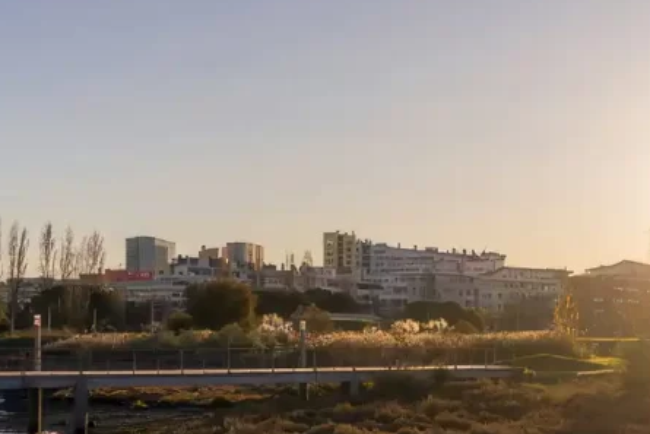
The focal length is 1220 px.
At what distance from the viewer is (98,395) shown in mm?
56882

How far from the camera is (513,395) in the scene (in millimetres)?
41624

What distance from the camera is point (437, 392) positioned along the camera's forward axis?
4431cm

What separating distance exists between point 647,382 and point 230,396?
19901mm

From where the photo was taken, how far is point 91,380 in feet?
138

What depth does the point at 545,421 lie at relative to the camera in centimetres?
3348

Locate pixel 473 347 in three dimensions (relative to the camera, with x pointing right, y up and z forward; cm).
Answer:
(700, -612, 5692)

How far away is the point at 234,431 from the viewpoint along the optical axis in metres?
33.7

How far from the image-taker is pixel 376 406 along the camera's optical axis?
3989 centimetres

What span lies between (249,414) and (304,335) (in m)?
9.78

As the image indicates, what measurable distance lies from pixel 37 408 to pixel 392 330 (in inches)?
1052

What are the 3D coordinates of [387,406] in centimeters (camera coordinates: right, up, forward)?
(204, -621, 3958)

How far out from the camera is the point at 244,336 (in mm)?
64931

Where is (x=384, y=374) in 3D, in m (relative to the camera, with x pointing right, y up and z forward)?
(2.29, -6.05, 46.53)

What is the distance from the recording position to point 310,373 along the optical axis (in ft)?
149
